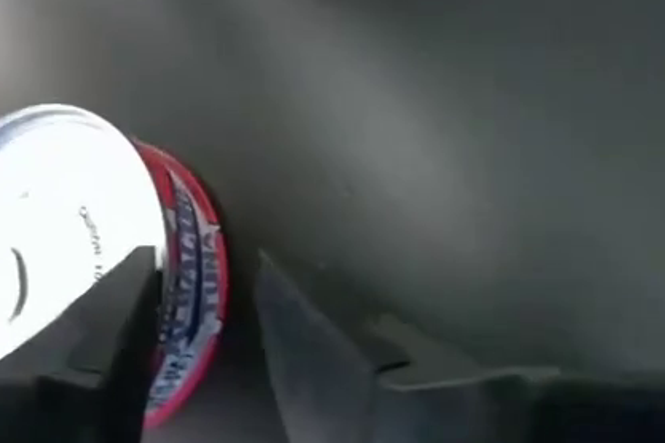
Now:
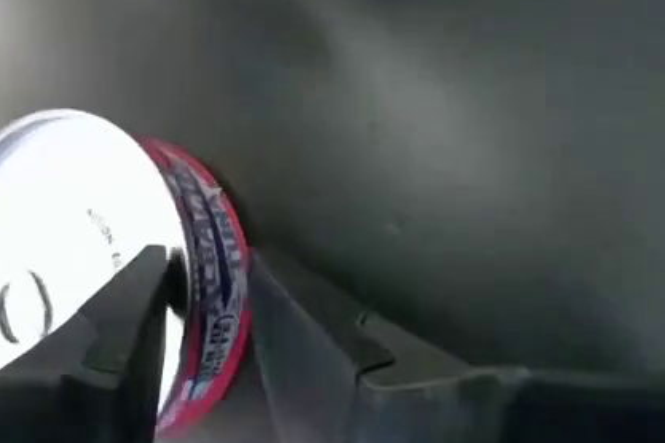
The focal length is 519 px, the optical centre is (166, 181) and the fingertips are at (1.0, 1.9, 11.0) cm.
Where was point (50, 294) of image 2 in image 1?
[26, 272]
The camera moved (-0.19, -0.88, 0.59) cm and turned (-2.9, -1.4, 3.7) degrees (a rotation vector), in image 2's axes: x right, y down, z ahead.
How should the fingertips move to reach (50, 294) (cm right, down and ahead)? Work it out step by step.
In image 1: (26, 272)
Lens distortion: small
Without the rotation = (26, 272) rotated by (2.9, 1.4, -3.7) degrees = (46, 253)
Shift in y = 253 - 294 = -41 px
Pixels from centre = 253 - 181 = 72 px
Depth = (focal length * move down - pixels from centre * move ahead) / shift = (519 * (-0.88) - 72 * 0.59) / (-41) = (-456.72 - 42.48) / (-41) = -499.2 / (-41) = 12.2 cm
Right of the camera = (x - centre x) * depth / focal length = (50 - 166) * 12.2 / 519 = -2.7 cm
Down from the camera = (y - centre y) * depth / focal length = (294 - 181) * 12.2 / 519 = 2.7 cm
Offset = (right, down, depth) - fingertips = (-2.7, 2.7, 12.2) - (1.0, 1.9, 11.0) = (-3.7, 0.8, 1.2) cm
Is that point where the fingertips would close? maybe
